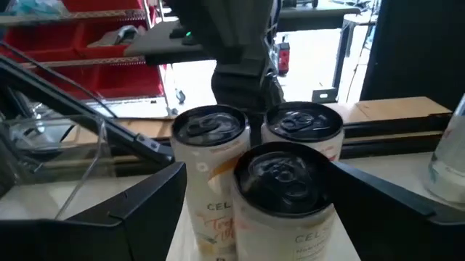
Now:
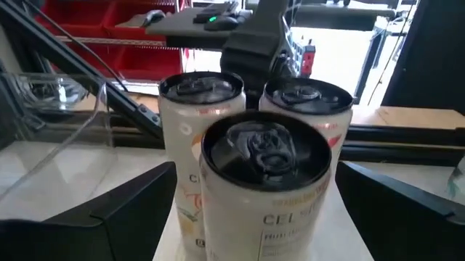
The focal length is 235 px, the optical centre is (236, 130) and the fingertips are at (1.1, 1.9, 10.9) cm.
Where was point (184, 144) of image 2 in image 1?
[201, 180]
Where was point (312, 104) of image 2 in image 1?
[310, 130]
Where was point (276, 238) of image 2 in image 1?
[305, 251]
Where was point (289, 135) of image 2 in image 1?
[302, 163]
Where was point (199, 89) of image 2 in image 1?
[208, 128]
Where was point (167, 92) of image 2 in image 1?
[179, 135]
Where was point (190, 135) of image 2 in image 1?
[207, 172]
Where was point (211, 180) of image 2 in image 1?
[247, 212]
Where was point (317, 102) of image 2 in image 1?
[313, 128]
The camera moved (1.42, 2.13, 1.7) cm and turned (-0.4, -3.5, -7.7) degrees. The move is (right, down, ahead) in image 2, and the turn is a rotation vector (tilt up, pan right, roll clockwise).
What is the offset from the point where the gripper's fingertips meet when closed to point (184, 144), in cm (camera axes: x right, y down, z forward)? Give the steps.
Match in image 1: (201, 180)
Lens distortion: small
With the camera's turn undone = (201, 180) rotated by (0.4, 3.5, 7.7) degrees = (209, 174)
Disparity in y = 174 - 144 = 30 px
Pixels from centre = 174 - 130 = 44 px
Depth = (focal length × move down - pixels from centre × move ahead) / disparity = (235 × 2.13 - 44 × 1.7) / 30 = (500.55 - 74.8) / 30 = 425.75 / 30 = 14.2 cm
Right of the camera = (x - centre x) × depth / focal length = (184 - 236) × 14.2 / 235 = -3.1 cm
Down from the camera = (y - centre y) × depth / focal length = (144 - 130) × 14.2 / 235 = 0.8 cm
From the fingertips = (right, down, depth) - fingertips = (-3.1, 0.8, 14.2) - (1.1, 1.9, 10.9) = (-4.2, -1.1, 3.3) cm
Between the fingers? no
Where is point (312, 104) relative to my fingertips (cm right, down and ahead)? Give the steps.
Match in image 1: (310, 130)
Lens distortion: small
With the camera's turn undone = (310, 130) rotated by (0.4, 3.5, 7.7) degrees = (325, 139)
Disparity in y = 139 - 104 = 35 px
Pixels from centre = 139 - 130 = 9 px
Depth = (focal length × move down - pixels from centre × move ahead) / disparity = (235 × 2.13 - 9 × 1.7) / 35 = (500.55 - 15.3) / 35 = 485.25 / 35 = 13.9 cm
Right of the camera = (x - centre x) × depth / focal length = (312 - 236) × 13.9 / 235 = 4.5 cm
Down from the camera = (y - centre y) × depth / focal length = (104 - 130) × 13.9 / 235 = -1.5 cm
From the fingertips = (right, down, depth) - fingertips = (4.5, -1.5, 13.9) - (1.1, 1.9, 10.9) = (3.4, -3.4, 3.0) cm
Between the fingers? no
